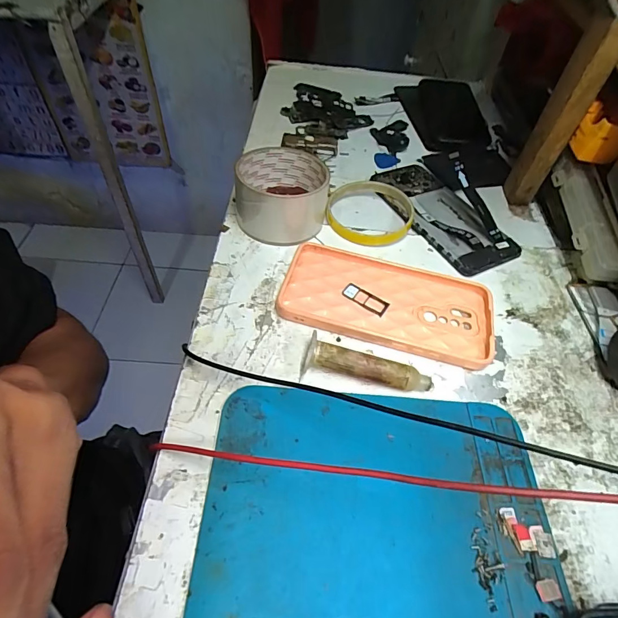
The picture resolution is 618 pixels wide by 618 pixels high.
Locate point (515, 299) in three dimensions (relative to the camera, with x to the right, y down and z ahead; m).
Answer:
(0.177, -0.008, 0.340)

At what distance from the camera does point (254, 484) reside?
231 mm

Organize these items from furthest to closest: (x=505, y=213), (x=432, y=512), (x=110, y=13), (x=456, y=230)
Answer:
(x=110, y=13), (x=505, y=213), (x=456, y=230), (x=432, y=512)

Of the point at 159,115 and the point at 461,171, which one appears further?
the point at 159,115

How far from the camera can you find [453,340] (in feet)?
1.005

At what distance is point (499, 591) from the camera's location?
0.687 ft

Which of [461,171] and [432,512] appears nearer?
[432,512]

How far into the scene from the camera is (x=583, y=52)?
0.317 m

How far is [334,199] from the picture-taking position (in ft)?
1.317

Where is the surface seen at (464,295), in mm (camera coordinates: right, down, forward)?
(130, -11, 333)

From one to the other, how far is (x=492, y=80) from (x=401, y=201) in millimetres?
350

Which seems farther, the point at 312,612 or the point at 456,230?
the point at 456,230

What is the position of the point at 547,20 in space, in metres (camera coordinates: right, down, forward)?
(0.274, -0.332, 0.458)

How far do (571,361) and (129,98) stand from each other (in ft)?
4.886

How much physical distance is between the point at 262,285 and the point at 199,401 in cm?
10.8

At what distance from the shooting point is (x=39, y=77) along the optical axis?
48.90 inches

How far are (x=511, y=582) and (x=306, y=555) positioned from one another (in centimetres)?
11.0

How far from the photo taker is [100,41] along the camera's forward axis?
119.0 cm

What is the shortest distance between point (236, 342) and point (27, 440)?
0.606ft

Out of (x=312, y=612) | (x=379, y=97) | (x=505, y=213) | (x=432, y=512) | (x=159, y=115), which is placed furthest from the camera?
(x=159, y=115)

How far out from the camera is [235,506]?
0.732 feet

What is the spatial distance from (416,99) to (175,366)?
1053 millimetres

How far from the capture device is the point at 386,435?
25.4cm
